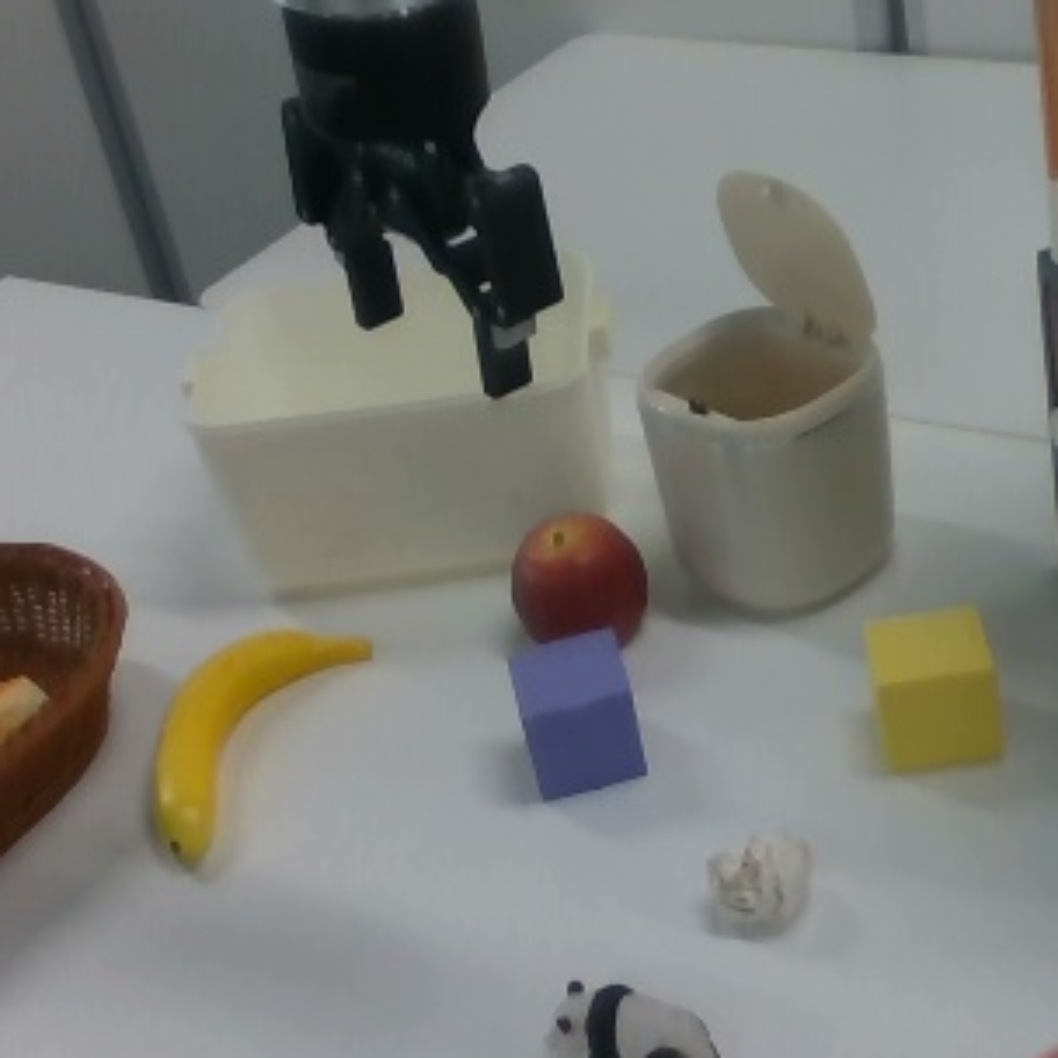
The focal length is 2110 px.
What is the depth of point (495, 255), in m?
0.825
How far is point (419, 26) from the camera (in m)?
0.803
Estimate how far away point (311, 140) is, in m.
0.893
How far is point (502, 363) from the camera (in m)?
0.870
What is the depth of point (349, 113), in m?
0.814
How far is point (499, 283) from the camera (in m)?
0.832
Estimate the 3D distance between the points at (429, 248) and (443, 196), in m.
0.024
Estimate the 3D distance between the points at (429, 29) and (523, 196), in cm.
7.2
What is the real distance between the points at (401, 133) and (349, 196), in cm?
6.9
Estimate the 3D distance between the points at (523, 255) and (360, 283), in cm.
12.5
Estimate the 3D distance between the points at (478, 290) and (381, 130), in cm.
7.5
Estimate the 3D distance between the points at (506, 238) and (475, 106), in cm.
5.6
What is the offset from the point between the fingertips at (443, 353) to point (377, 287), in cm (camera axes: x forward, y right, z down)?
1.6, -3.2, -3.0
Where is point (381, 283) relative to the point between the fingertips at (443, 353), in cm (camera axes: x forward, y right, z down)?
1.6, -3.1, -3.2
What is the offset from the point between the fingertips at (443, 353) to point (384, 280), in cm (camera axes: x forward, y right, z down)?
1.7, -2.9, -3.4
